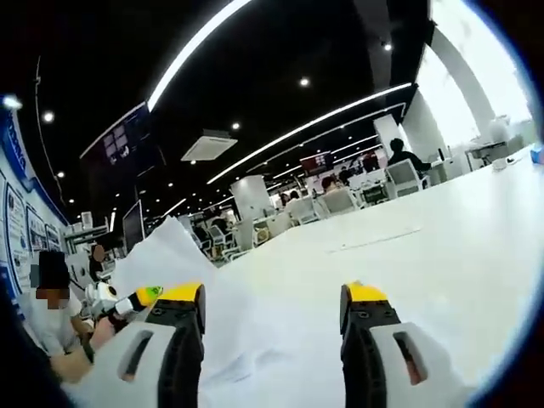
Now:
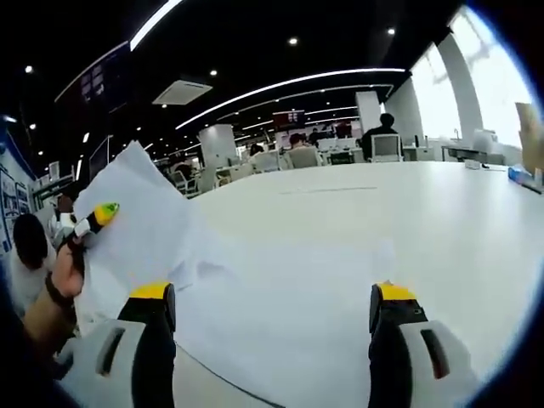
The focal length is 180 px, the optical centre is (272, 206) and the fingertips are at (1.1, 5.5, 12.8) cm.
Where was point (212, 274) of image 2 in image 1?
[268, 364]
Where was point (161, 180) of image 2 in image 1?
[199, 257]
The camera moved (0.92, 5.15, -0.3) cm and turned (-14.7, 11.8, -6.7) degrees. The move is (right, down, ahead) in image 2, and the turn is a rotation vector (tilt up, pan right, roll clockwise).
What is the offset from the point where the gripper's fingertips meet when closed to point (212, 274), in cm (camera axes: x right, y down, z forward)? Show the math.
Same point in image 1: (268, 364)
Lens distortion: too large to triangulate
Estimated depth ≈ 20.2 cm
Right of the camera ≈ -7.4 cm
Down from the camera ≈ 8.5 cm
From the fingertips = (right, down, depth) − fingertips = (-7.4, 8.5, 20.2) − (1.1, 5.5, 12.8) = (-8.5, 3.0, 7.4) cm
Between the fingers? no
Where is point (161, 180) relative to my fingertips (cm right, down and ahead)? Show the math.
Same point in image 1: (199, 257)
Lens distortion: too large to triangulate
Estimated depth ≈ 25.9 cm
Right of the camera ≈ -18.6 cm
Down from the camera ≈ -4.3 cm
From the fingertips = (right, down, depth) − fingertips = (-18.6, -4.3, 25.9) − (1.1, 5.5, 12.8) = (-19.7, -9.8, 13.1) cm
Between the fingers? no
